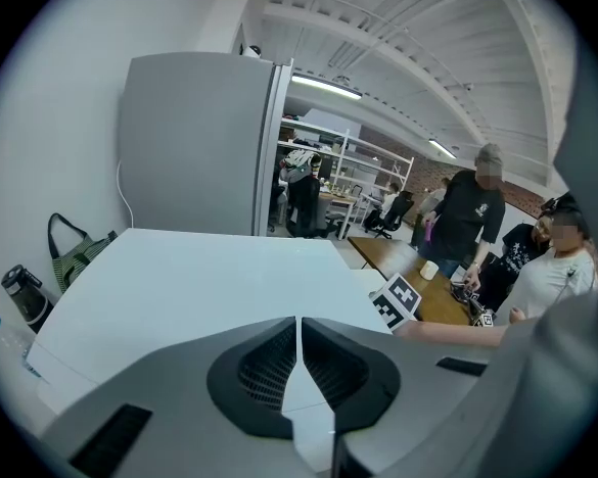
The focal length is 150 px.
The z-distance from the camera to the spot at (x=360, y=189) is 3028 mm.
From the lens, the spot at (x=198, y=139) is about 401 mm away.
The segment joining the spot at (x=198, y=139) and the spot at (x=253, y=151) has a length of 188 mm.
